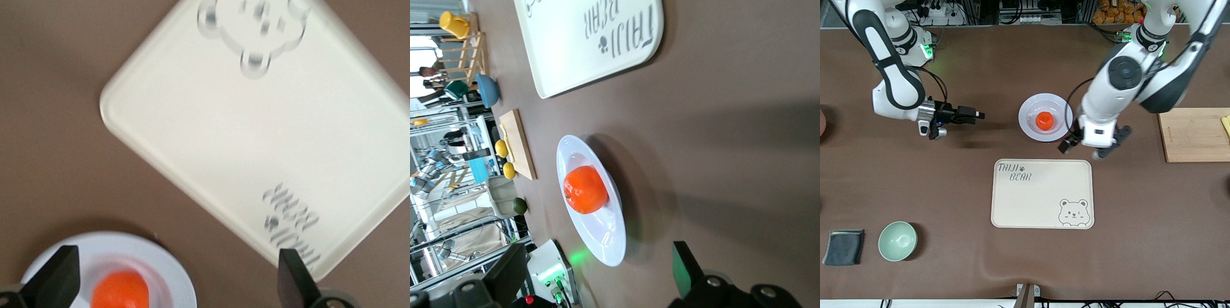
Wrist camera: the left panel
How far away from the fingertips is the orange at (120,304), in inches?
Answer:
~11.0 in
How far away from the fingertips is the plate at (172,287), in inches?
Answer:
~11.3 in
